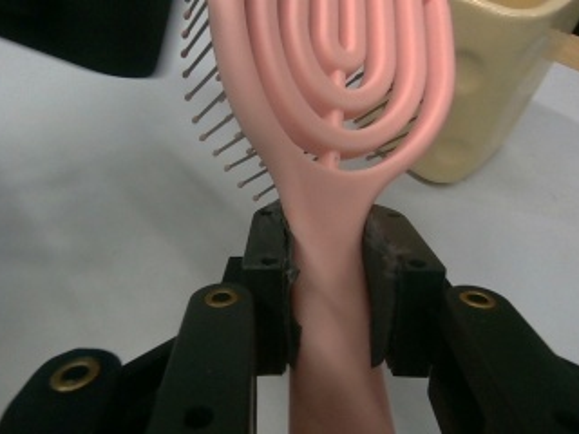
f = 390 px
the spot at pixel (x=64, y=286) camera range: 20.8 centimetres.
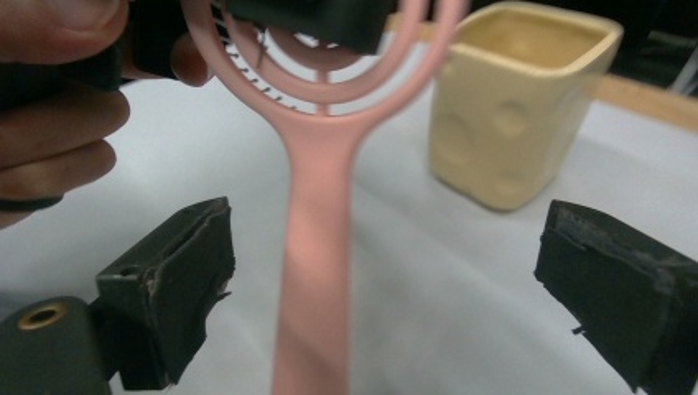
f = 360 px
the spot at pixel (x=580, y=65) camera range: 18.1 centimetres.
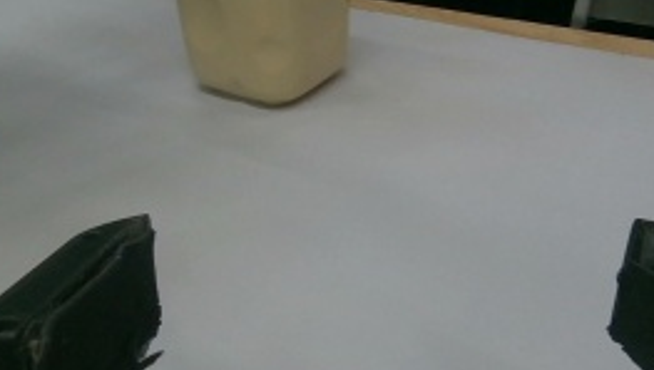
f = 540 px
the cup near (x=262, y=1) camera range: 28.4 centimetres.
